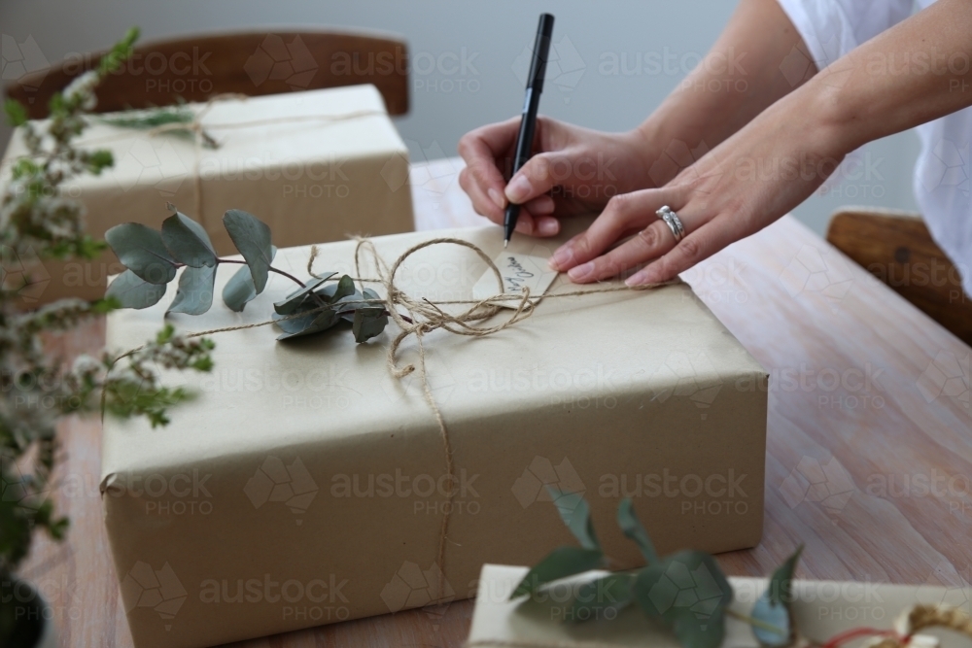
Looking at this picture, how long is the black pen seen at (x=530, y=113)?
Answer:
Roughly 0.149 m.
